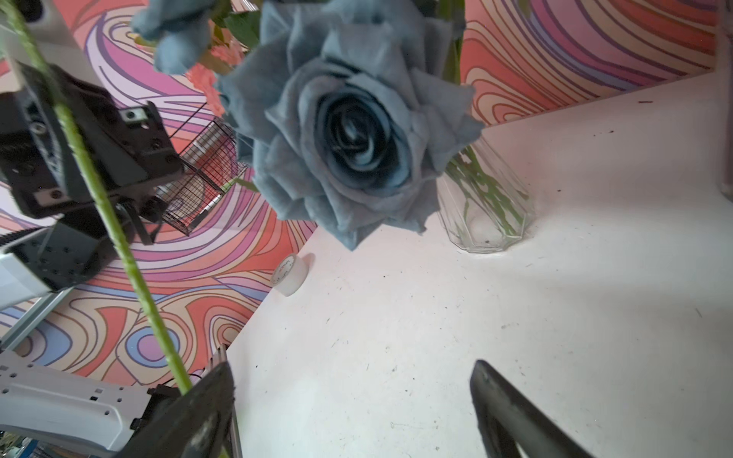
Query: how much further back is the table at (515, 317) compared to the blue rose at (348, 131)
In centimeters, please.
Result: 18.3
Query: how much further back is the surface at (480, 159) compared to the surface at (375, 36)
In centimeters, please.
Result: 20.5
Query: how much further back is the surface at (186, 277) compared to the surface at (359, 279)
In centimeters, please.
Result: 18.2
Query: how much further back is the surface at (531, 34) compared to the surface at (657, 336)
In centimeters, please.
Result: 21.0
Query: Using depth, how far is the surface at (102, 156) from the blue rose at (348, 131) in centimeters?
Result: 18.8
